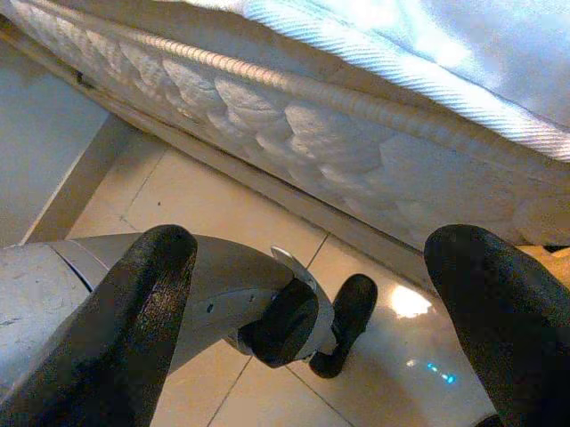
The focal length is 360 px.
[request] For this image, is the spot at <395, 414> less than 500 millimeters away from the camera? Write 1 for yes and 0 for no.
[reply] 0
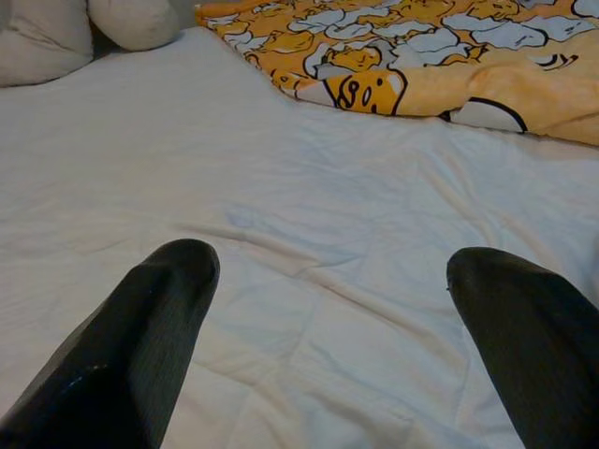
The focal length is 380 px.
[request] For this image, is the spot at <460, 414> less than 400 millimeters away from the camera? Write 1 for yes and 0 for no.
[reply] 1
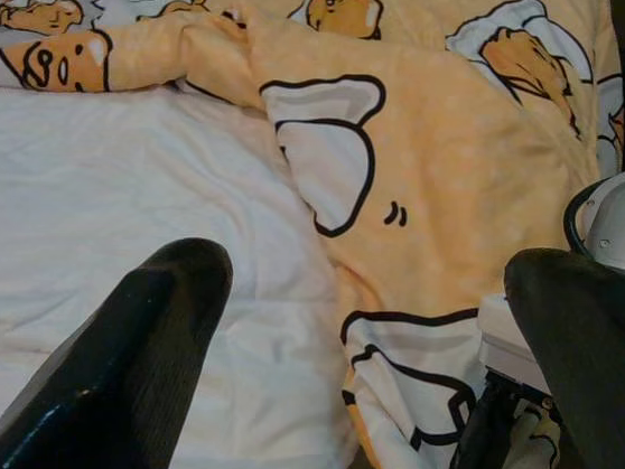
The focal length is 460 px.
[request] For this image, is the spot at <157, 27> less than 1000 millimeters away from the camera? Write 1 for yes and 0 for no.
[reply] 1
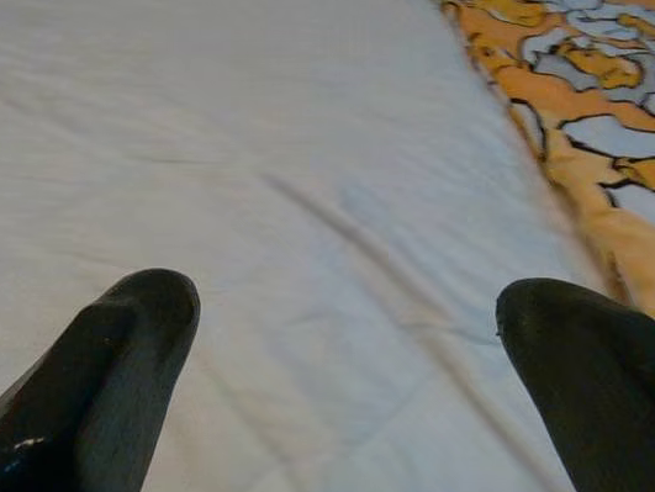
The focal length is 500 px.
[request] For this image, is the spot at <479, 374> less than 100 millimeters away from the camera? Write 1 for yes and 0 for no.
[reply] 0
